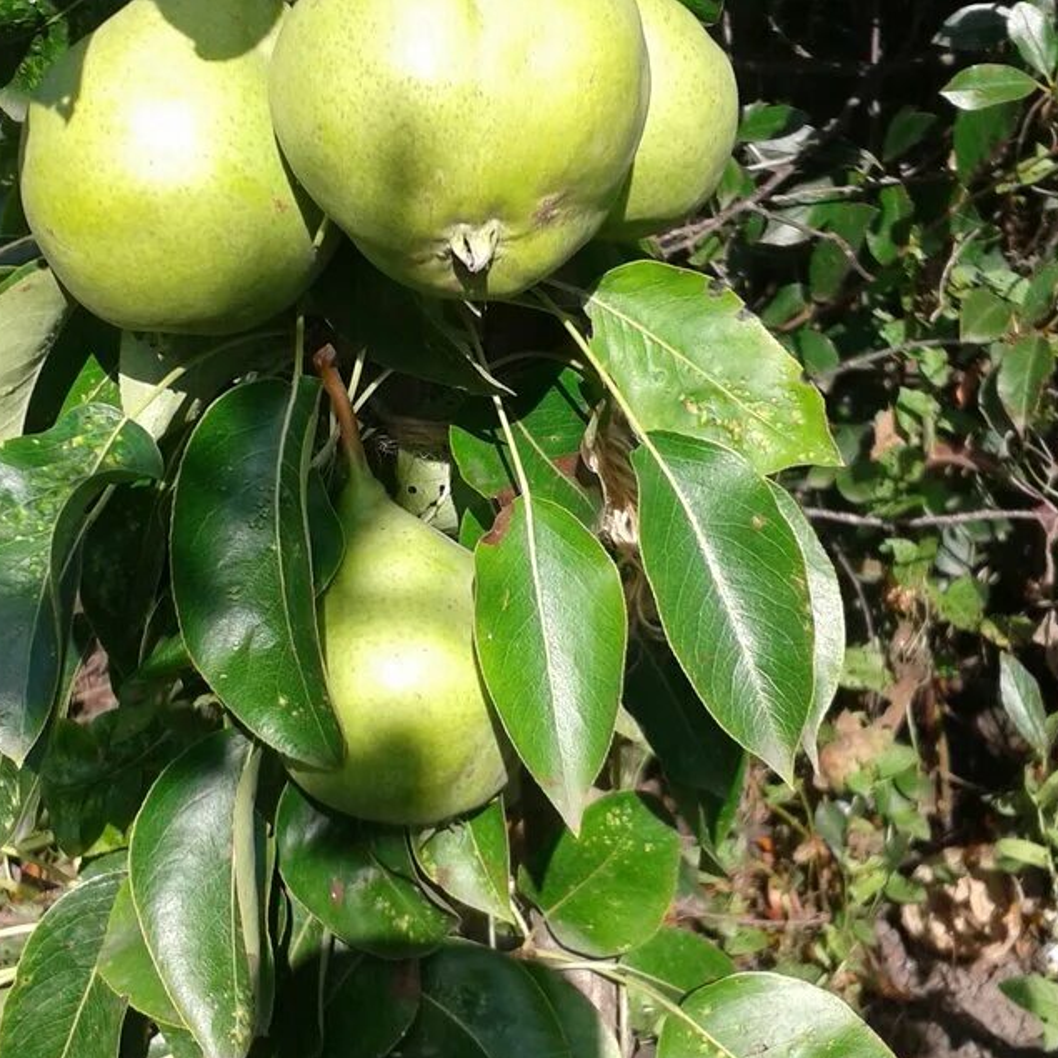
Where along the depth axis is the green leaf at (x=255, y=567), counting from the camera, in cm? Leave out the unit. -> 41.9
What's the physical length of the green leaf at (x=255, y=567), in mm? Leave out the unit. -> 81
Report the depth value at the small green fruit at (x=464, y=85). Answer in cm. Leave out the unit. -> 37.1
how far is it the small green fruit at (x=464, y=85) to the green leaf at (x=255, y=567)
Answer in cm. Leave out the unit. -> 11.6
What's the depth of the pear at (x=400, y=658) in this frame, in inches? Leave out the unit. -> 17.4
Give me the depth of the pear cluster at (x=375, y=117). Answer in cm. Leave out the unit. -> 37.3
